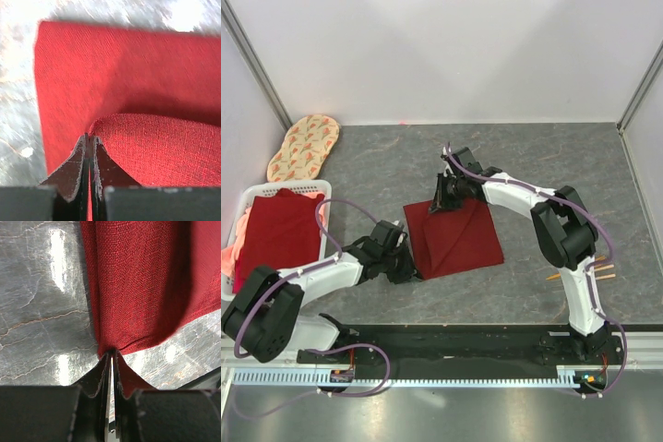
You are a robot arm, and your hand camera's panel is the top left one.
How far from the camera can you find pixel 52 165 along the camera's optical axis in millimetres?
217

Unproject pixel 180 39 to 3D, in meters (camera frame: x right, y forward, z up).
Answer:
(0.039, 0.139, 0.040)

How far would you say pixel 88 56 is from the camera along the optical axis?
0.166m

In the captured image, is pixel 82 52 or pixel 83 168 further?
pixel 82 52

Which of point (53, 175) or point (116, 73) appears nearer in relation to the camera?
point (53, 175)

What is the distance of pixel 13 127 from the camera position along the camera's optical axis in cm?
28.0

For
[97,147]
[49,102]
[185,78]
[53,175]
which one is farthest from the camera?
[49,102]

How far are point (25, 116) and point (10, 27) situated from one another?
0.093 metres

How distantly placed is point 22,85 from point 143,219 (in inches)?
9.19

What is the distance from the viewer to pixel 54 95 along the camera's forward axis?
189 mm

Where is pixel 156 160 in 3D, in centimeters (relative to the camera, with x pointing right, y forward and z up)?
(2.7, 14.7, -3.0)

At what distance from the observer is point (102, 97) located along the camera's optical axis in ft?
0.558

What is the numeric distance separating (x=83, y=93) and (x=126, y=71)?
37 millimetres

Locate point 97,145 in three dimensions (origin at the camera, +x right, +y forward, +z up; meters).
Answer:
(-0.007, 0.125, -0.018)

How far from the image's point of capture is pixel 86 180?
85 millimetres

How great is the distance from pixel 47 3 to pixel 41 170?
180 millimetres

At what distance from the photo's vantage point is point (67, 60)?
0.175 meters

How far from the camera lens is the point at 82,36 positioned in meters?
0.166

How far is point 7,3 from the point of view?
21.4 centimetres

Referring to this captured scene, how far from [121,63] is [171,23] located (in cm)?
3.8

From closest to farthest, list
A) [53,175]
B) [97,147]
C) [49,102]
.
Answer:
[53,175] → [97,147] → [49,102]

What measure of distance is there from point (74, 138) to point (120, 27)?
0.091 metres

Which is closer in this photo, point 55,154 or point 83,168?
point 83,168
